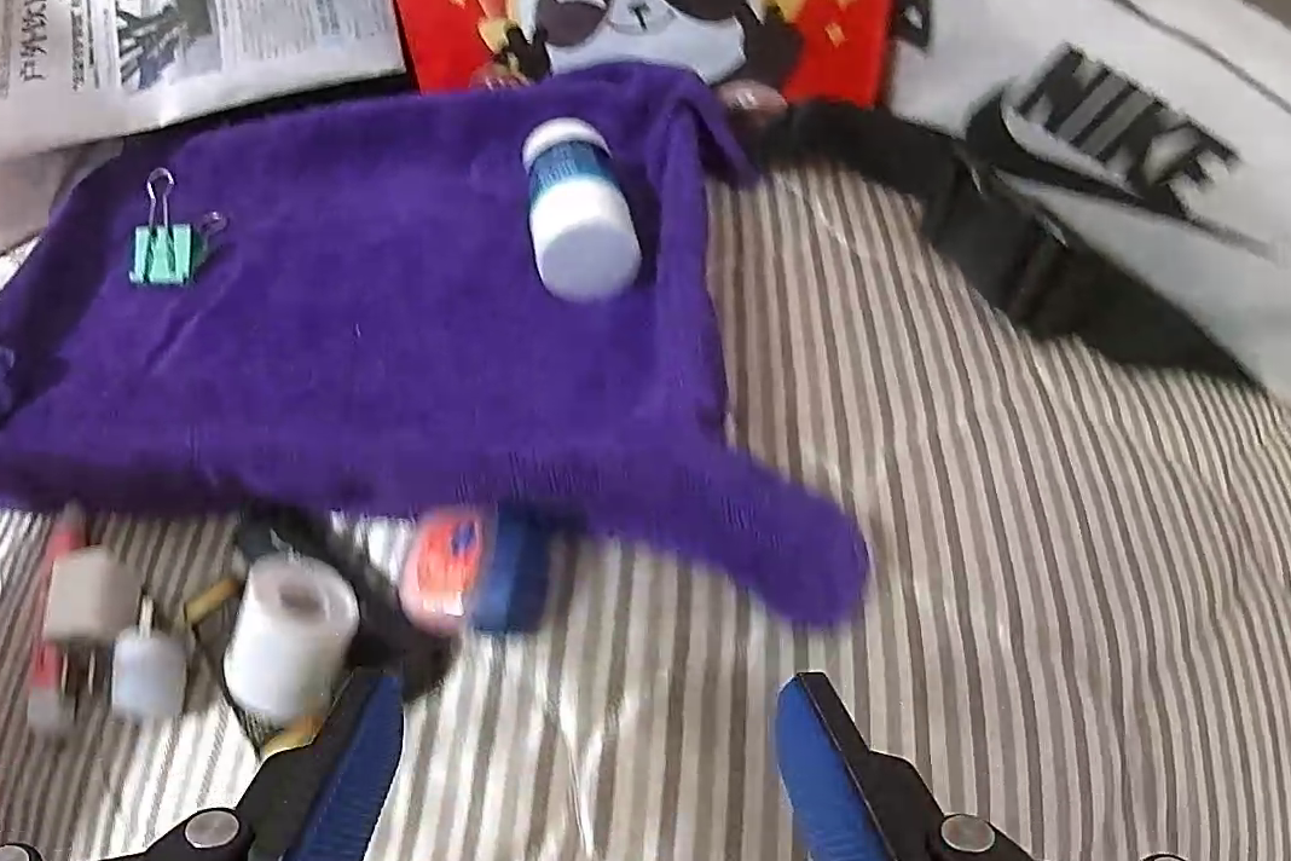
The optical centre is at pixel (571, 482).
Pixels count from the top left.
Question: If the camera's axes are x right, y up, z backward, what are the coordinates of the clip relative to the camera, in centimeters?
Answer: (-19.7, 11.0, -29.5)

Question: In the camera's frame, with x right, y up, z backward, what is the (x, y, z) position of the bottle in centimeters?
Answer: (-0.3, 9.2, -23.6)

